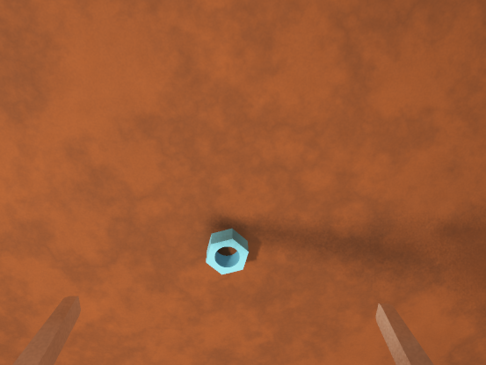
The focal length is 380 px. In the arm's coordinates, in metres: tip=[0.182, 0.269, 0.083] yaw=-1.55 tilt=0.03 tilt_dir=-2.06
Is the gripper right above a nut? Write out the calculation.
Nut: at (229, 260)
Going straight down, the gripper lands at: (226, 212)
Gap right in the image ≈ 0.002 m
Gap up in the image ≈ -0.021 m
Image right, in the arm's axes = (cos(yaw), sin(yaw)) = (cos(-1.55), sin(-1.55)) = (0.021, -1.000)
Image up, in the arm's axes = (-sin(yaw), cos(yaw)) = (1.000, 0.021)
Move = gap right × image right + gap up × image up = 0.002 × (0.021, -1.000) + (-0.021) × (1.000, 0.021) = (-0.021, -0.002) m
Target = tip + move = (0.182, 0.269) + (-0.021, -0.002) = (0.161, 0.267) m
Distance to move = √((-0.021)² + (-0.002)²) = 0.021 m
Lined up (within 0.02 m)? 0.021 ≥ 0.02, so no
